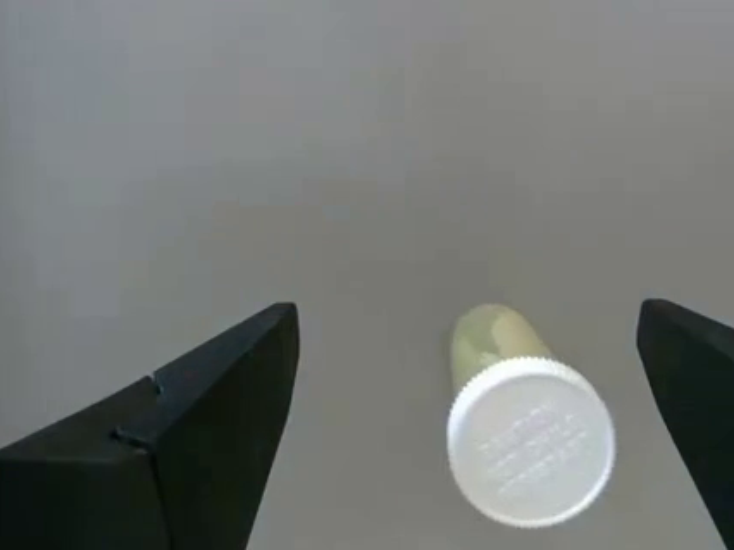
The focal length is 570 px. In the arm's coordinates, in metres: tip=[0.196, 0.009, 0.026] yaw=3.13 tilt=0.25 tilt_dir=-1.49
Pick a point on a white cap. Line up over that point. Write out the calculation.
White cap: pixel (529, 421)
Spot straight below the gripper: (479, 333)
Error right in the image ≈ 0.005 m
Error up in the image ≈ -0.007 m
Image right, in the arm's axes = (cos(yaw), sin(yaw)) = (cos(3.13), sin(3.13)) = (-1.000, 0.012)
Image up, in the arm's axes = (-sin(yaw), cos(yaw)) = (-0.012, -1.000)
Move = error right * image right + error up * image up = 0.005 * (-1.000, 0.012) + (-0.007) * (-0.012, -1.000) = (-0.005, 0.007) m
Goal = tip + move = (0.196, 0.009) + (-0.005, 0.007) = (0.191, 0.016) m
Distance to move = sqrt((-0.005)^2 + 0.007^2) = 0.009 m
Lined up already (within 0.02 m)? 0.009 < 0.02, so yes
